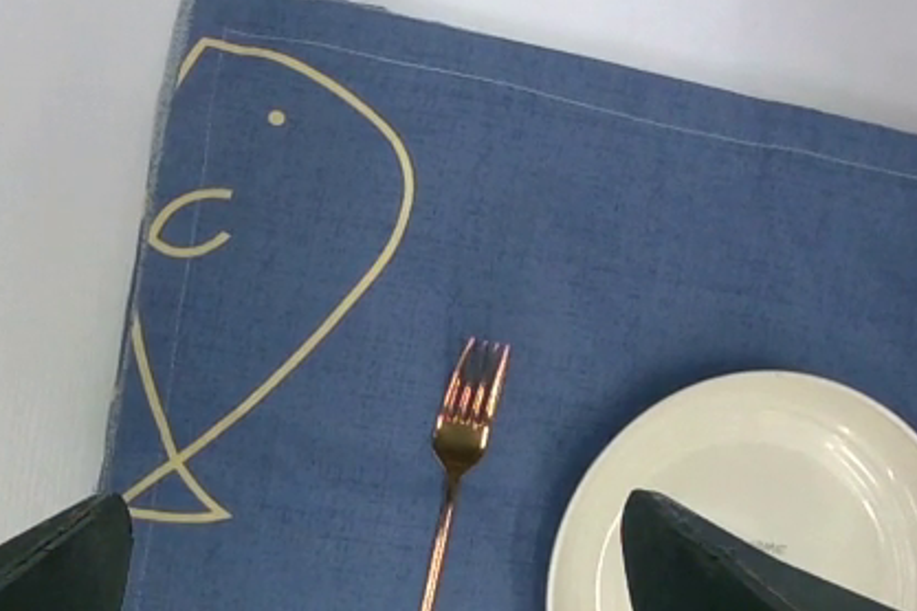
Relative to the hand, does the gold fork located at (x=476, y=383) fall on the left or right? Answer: Pretty sure it's right.
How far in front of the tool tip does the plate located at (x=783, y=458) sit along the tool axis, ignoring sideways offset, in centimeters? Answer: Around 14.9 cm forward.
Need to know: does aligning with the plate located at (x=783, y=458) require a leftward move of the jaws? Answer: No.
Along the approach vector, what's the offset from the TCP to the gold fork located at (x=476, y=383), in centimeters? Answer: Around 16.7 cm forward.
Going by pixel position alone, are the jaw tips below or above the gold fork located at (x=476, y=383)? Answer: In the image, the jaw tips are below the gold fork located at (x=476, y=383).
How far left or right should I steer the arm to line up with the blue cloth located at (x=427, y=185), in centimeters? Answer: Approximately 2.3 cm right.
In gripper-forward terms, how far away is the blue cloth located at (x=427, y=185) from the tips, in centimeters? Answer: 23.0 cm.
